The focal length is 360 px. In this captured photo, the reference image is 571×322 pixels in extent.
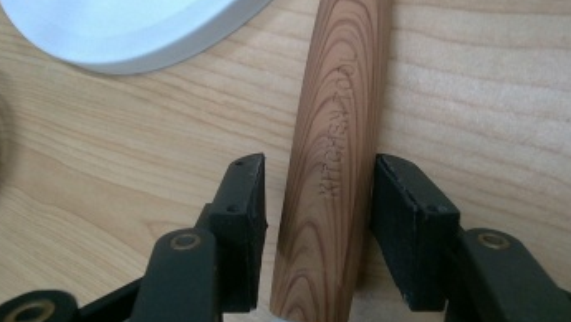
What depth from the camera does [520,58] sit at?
0.10 metres

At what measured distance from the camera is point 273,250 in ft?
0.35

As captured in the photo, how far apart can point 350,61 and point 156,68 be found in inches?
3.45

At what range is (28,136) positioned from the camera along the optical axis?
0.18 meters

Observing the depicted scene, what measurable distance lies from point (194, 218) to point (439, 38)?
10.4 cm

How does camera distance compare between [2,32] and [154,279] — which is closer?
[154,279]

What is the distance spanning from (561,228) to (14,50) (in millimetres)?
250

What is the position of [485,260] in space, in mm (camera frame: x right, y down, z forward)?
(35, 17, 60)

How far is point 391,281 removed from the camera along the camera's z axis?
10.6 centimetres

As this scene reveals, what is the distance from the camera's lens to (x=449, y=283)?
0.225 feet

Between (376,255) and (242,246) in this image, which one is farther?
(376,255)

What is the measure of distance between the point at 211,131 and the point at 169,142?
0.02 m

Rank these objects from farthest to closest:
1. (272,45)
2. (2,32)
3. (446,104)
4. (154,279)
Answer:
(2,32) → (272,45) → (446,104) → (154,279)

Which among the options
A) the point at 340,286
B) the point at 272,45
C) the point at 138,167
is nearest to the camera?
the point at 340,286

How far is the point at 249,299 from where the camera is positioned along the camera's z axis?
0.08 meters

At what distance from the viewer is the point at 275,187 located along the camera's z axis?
12.4 cm

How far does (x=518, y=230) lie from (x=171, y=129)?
124 mm

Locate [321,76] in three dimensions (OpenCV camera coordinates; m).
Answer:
(0.010, -0.023, 0.100)

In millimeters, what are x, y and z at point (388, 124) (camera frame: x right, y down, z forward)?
(32, -11, 110)

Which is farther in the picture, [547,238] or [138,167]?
[138,167]

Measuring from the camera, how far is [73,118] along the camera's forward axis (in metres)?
0.17

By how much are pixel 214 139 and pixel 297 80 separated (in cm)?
3.8

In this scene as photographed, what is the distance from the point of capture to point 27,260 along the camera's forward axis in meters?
0.18
